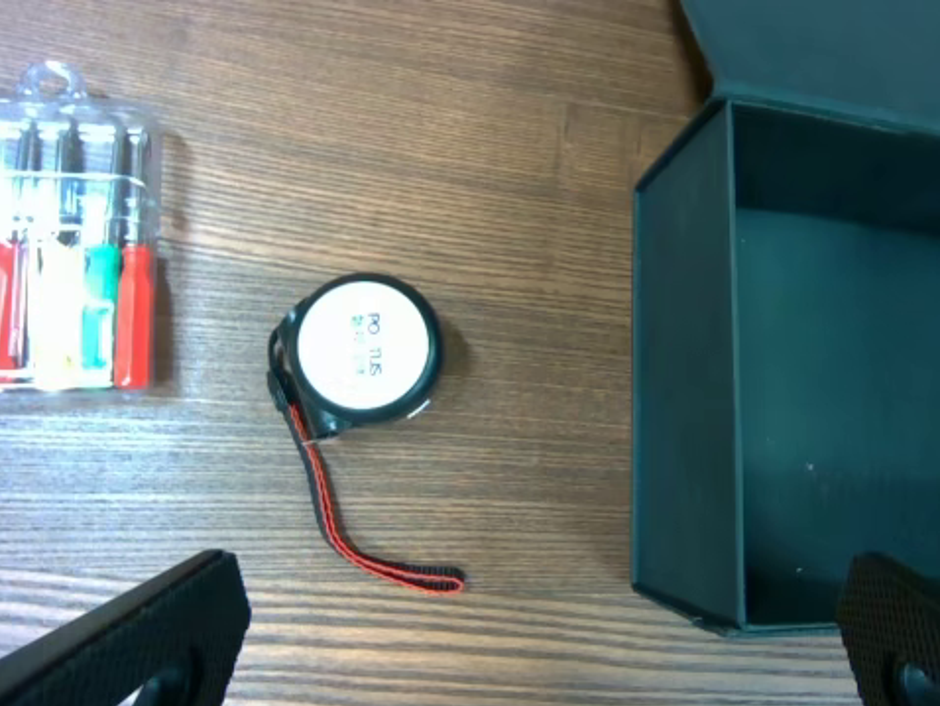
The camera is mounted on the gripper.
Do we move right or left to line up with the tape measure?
Left
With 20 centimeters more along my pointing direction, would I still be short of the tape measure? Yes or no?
No
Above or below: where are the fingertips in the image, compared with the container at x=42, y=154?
Below
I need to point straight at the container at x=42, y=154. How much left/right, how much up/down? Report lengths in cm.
18.4 centimeters to the left, 3.7 centimeters up
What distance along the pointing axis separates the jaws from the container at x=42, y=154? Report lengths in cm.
16.7 centimeters
